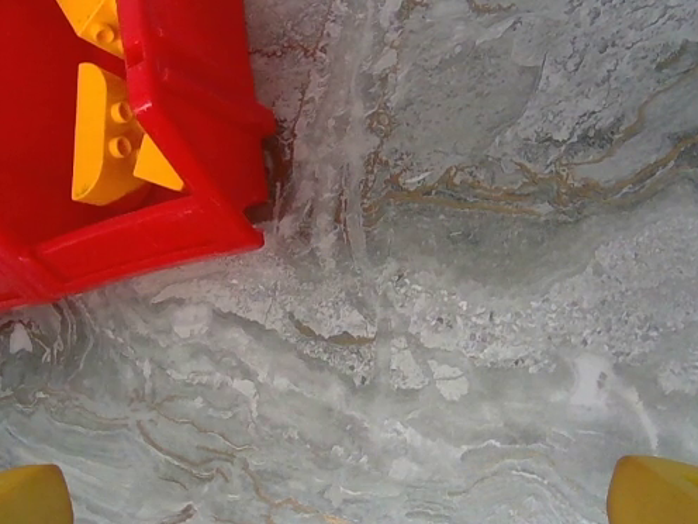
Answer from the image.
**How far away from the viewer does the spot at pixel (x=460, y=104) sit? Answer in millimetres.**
205 mm, roughly.

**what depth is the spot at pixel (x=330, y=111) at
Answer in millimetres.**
Approximately 230 mm.

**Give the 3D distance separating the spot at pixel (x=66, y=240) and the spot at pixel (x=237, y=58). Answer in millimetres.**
It comes to 103 mm.

